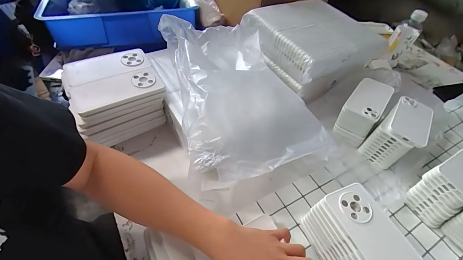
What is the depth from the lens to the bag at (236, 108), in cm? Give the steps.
Edges: (184, 19), (222, 181)
Physical size parallel to the image plane: about 34.9 cm
Size in the image = sqrt((222 - 184)^2 + (181 - 19)^2) = 166 px
Focal length: about 230 px
Depth = focal length * physical size / size in the image = 230 * 34.9 / 166 = 48.4 cm
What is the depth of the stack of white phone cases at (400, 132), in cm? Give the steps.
Edges: (426, 105), (376, 166)
Physical size parallel to the image plane: about 18.4 cm
Size in the image = sqrt((426 - 376)^2 + (166 - 105)^2) = 79 px
Depth = focal length * physical size / size in the image = 230 * 18.4 / 79 = 53.6 cm
